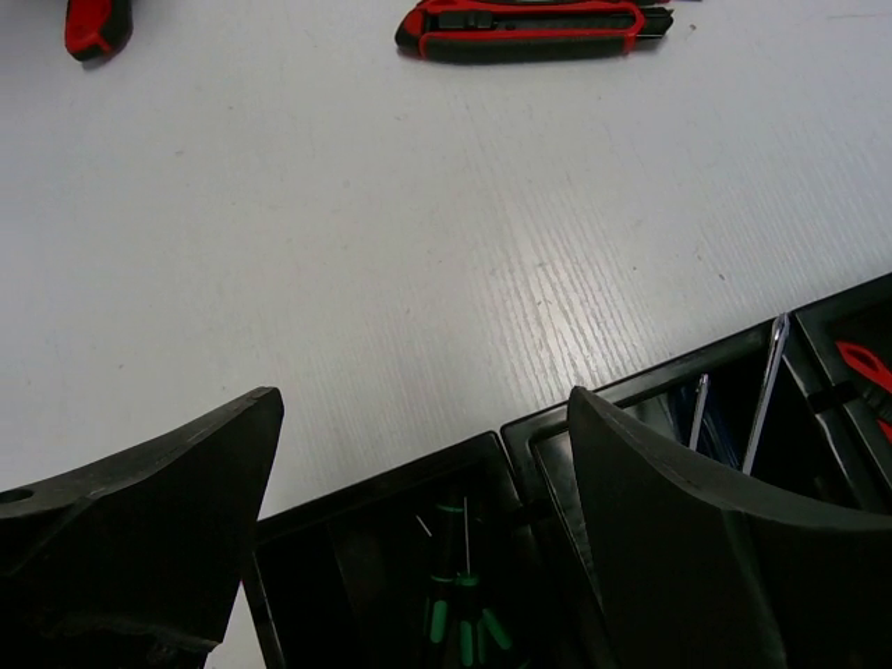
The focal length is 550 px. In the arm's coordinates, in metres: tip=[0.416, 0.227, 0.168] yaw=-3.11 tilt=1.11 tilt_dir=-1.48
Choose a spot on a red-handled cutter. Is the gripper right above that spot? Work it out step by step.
Red-handled cutter: at (450, 31)
Where the gripper would land: (471, 434)
Error right in the image ~ -0.009 m
Error up in the image ~ 0.236 m
Image right, in the arm's axes = (cos(yaw), sin(yaw)) = (cos(-3.11), sin(-3.11)) = (-1.000, -0.032)
Image up, in the arm's axes = (-sin(yaw), cos(yaw)) = (0.032, -1.000)
Move = error right * image right + error up * image up = -0.009 * (-1.000, -0.032) + 0.236 * (0.032, -1.000) = (0.017, -0.236) m
New position = tip + move = (0.416, 0.227) + (0.017, -0.236) = (0.433, -0.009) m
Distance to move = sqrt(0.017**2 + (-0.236)**2) = 0.237 m
Lined up (within 0.02 m)? 0.237 >= 0.02, so no
